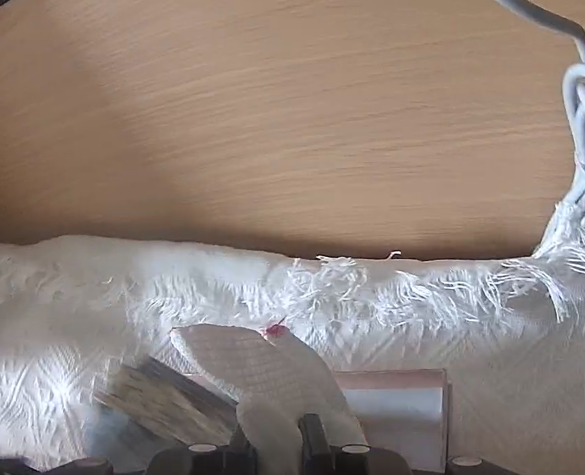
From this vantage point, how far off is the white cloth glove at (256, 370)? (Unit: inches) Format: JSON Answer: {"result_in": 5.4}
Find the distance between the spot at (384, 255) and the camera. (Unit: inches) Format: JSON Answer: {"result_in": 13.8}
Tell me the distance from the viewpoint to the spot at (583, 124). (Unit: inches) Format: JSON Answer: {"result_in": 8.8}
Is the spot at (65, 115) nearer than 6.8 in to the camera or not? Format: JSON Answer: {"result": false}
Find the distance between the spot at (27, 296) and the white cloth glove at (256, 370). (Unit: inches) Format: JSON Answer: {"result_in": 12.6}
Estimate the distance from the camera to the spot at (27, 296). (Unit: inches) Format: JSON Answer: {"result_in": 14.9}
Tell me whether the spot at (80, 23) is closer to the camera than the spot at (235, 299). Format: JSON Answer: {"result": true}
